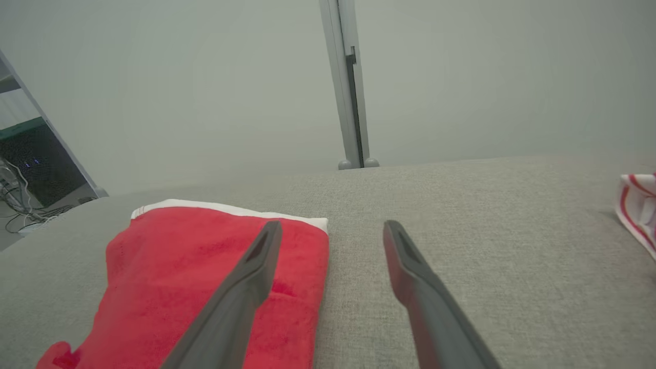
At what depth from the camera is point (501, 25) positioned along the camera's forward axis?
1.570ft

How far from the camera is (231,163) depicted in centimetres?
79.3

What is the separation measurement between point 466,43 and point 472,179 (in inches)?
15.32

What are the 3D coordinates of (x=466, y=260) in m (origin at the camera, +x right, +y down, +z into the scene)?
(0.103, 0.041, 0.186)

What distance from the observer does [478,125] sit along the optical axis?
593 millimetres

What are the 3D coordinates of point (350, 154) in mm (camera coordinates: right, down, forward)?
(64, -143, 707)

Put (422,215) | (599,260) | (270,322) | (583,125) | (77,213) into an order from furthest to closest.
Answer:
(583,125) > (77,213) > (422,215) > (599,260) > (270,322)

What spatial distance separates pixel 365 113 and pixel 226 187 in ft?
1.303

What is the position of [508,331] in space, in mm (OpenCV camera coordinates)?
(102, 72, 140)

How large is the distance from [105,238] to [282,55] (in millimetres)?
509

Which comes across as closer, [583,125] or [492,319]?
[492,319]

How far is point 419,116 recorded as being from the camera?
0.609 m

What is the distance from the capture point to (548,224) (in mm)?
203

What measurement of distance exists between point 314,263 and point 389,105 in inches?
21.30

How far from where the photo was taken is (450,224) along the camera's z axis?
22.3 centimetres

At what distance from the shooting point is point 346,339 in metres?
0.155

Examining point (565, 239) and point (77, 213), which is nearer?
point (565, 239)

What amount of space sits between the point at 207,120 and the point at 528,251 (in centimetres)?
77.8

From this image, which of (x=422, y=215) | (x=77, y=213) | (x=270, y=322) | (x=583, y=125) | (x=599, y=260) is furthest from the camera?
(x=583, y=125)

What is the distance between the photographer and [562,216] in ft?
0.679

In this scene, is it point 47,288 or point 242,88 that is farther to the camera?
point 242,88

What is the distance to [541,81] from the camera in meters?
0.515

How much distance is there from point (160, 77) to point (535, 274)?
0.867 meters
